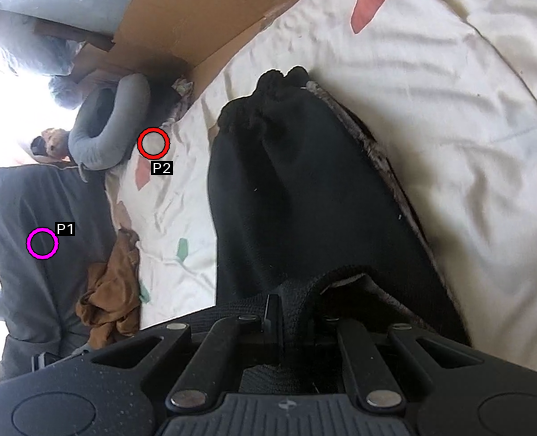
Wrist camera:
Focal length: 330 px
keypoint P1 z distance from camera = 726 millimetres.
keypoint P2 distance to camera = 646 millimetres.
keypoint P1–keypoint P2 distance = 430 millimetres.
